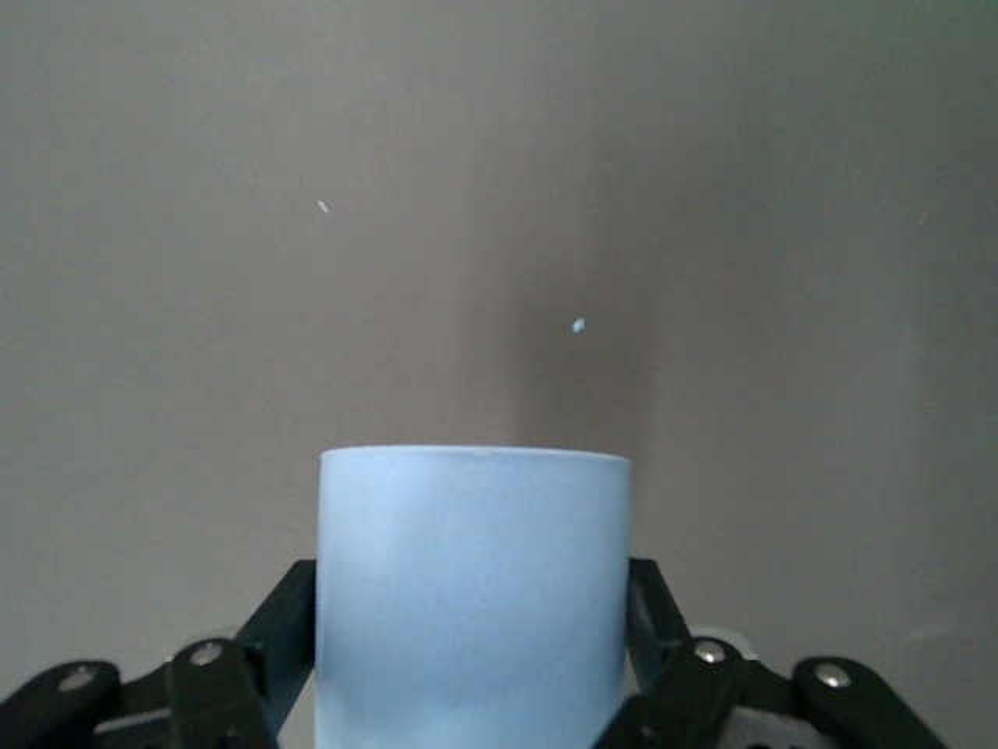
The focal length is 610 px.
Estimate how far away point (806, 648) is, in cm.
33.4
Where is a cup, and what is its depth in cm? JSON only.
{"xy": [473, 578], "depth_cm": 11.2}
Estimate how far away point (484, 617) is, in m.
0.112
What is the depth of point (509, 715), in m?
0.112
